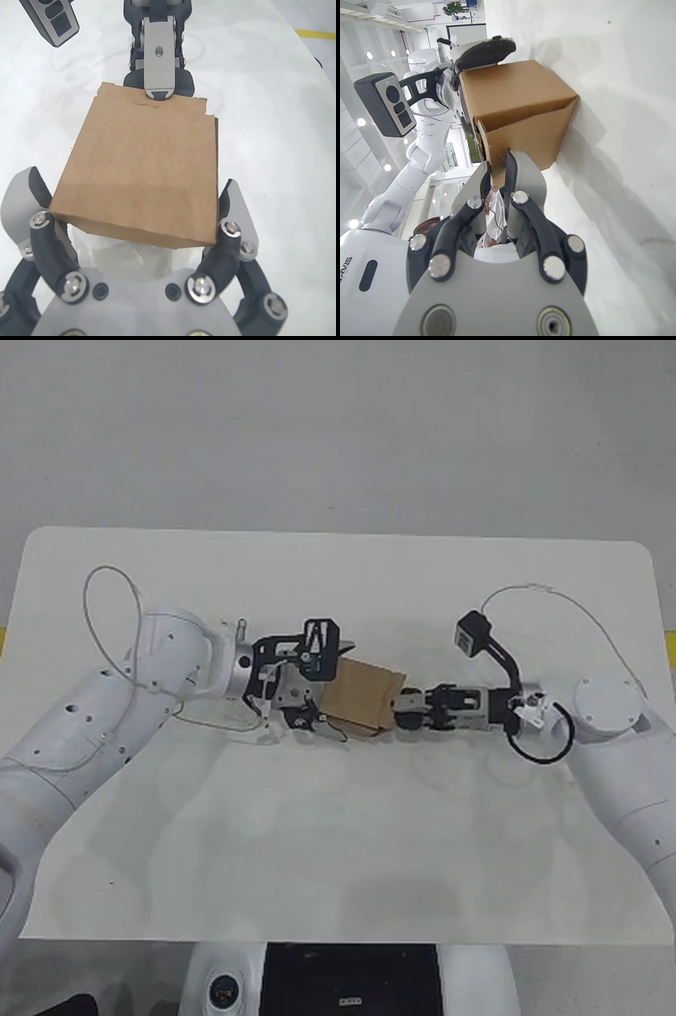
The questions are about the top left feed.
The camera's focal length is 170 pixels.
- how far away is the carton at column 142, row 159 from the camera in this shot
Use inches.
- about 4.0 inches
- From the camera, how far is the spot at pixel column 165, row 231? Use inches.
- about 3.4 inches
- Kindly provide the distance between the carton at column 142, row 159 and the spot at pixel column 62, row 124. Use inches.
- about 5.8 inches
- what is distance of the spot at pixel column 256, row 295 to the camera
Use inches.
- about 2.8 inches
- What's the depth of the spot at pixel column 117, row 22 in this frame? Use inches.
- about 10.9 inches
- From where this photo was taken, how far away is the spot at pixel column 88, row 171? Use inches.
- about 3.7 inches
